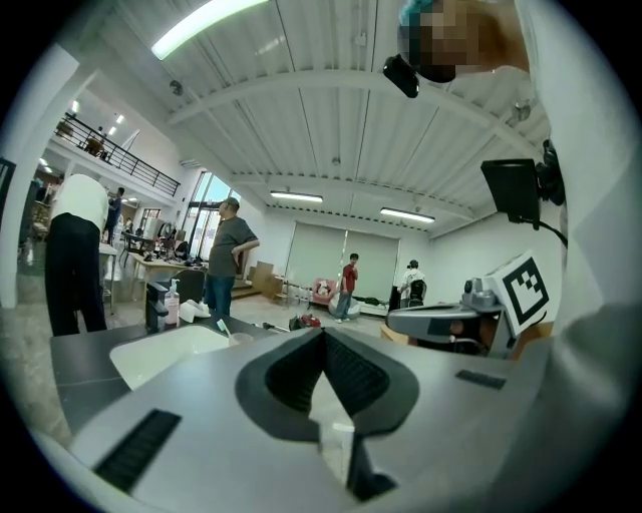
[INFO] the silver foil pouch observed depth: Not found
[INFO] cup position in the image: (238, 339)
